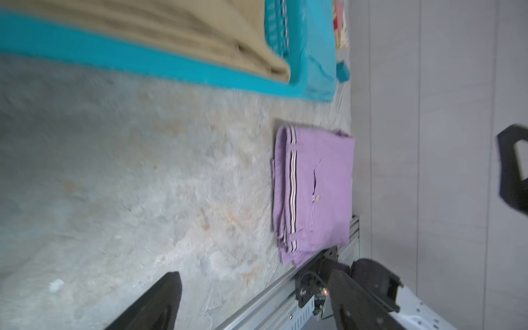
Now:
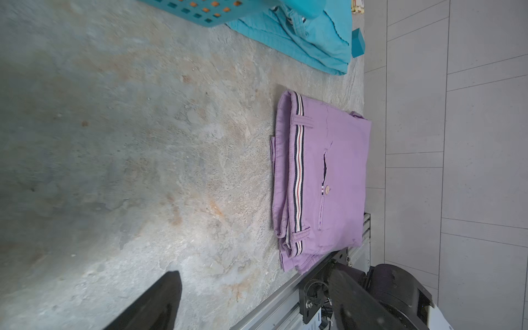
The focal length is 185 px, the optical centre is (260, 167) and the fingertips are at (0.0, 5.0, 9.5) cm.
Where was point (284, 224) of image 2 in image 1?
[282, 227]
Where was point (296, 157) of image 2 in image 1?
[291, 175]
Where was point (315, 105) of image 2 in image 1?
[305, 133]
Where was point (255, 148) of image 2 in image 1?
[259, 169]
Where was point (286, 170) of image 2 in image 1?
[283, 186]
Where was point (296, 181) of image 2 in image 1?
[291, 193]
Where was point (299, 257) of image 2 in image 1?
[295, 253]
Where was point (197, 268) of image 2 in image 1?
[219, 260]
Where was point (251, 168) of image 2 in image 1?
[257, 185]
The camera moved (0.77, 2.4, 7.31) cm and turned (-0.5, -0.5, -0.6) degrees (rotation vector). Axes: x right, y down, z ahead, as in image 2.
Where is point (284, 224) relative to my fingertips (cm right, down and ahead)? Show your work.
Same point in image 1: (282, 227)
Lens distortion: small
With the camera's turn undone = (282, 227) rotated by (0.5, 0.5, 0.6) degrees = (283, 226)
Disparity in y = 226 - 224 = 2 px, too small to triangulate
Estimated depth: about 25.6 cm
Right of the camera: about 3.3 cm
Down from the camera: about 7.4 cm
From the fingertips = (right, down, depth) - fingertips = (3.3, 7.4, 25.6) - (0.0, 5.0, 9.5) = (3.3, 2.4, 16.1) cm
If I closed now, would that point be between the fingertips? no
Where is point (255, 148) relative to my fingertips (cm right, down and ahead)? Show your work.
Same point in image 1: (259, 169)
Lens distortion: small
With the camera's turn undone = (259, 169) rotated by (0.5, 0.5, 0.6) degrees = (261, 167)
Disparity in y = 167 - 148 = 19 px
Pixels from centre = 167 - 167 = 0 px
Depth = (focal length * move down - pixels from centre * move ahead) / disparity = (185 * 2.4 - 0 * 7.31) / 19 = (444 - 0) / 19 = 444 / 19 = 23.4 cm
Right of the camera: about -0.6 cm
Down from the camera: about -2.2 cm
From the fingertips = (right, down, depth) - fingertips = (-0.6, -2.2, 23.4) - (0.0, 5.0, 9.5) = (-0.6, -7.2, 13.9) cm
If I closed now, would that point be between the fingertips? no
